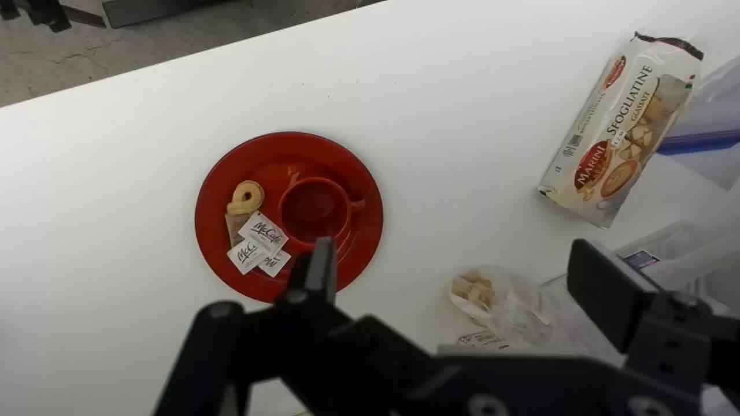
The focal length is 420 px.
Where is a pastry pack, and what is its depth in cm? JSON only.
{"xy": [624, 130], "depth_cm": 59.5}
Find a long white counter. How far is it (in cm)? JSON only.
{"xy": [428, 133], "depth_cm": 60.7}
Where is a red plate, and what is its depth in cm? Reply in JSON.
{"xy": [353, 255], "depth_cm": 62.6}
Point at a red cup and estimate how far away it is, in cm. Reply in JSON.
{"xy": [315, 209], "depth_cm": 59.2}
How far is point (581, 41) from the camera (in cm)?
60.2
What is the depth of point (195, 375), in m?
0.09
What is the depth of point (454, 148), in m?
0.62
